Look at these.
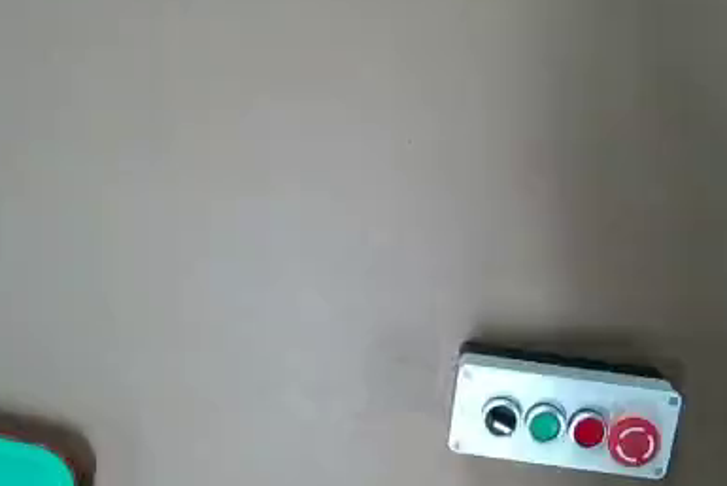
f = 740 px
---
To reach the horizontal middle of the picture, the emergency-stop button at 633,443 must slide left.
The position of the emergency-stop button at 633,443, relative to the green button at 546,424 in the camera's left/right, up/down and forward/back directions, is 63 mm to the right, 13 mm down and 8 mm back.
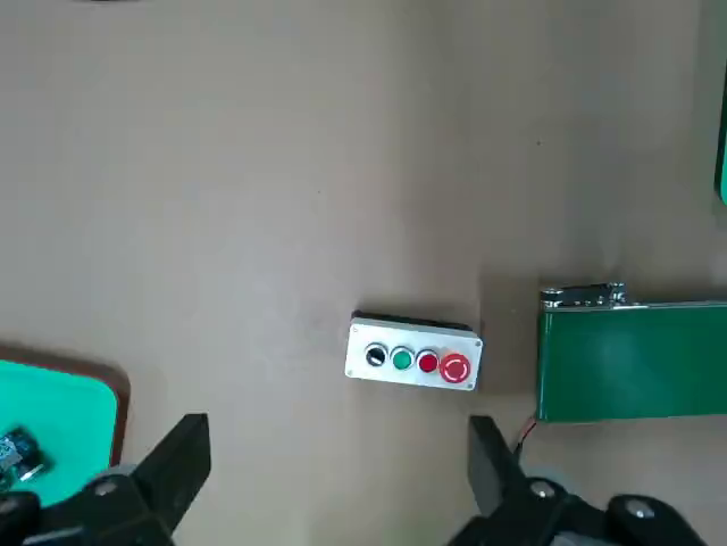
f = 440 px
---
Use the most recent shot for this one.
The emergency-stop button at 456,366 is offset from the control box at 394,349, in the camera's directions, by 75 mm to the right, 20 mm down and 10 mm back.
